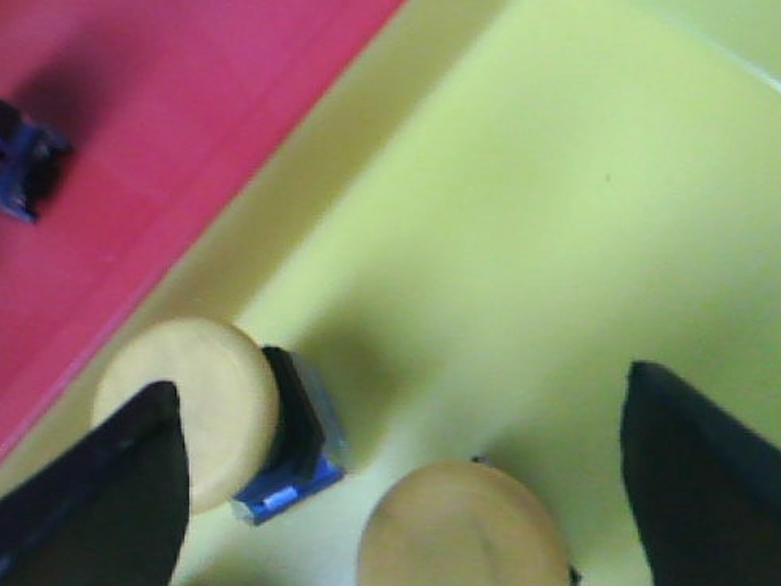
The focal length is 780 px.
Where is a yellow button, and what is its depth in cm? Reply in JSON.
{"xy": [221, 373], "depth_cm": 15.9}
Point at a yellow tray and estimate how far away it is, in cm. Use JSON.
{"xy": [617, 145], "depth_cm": 23.3}
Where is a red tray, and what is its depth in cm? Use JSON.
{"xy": [166, 5], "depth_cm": 28.2}
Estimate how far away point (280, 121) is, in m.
0.221
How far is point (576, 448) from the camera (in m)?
0.209
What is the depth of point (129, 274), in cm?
21.6
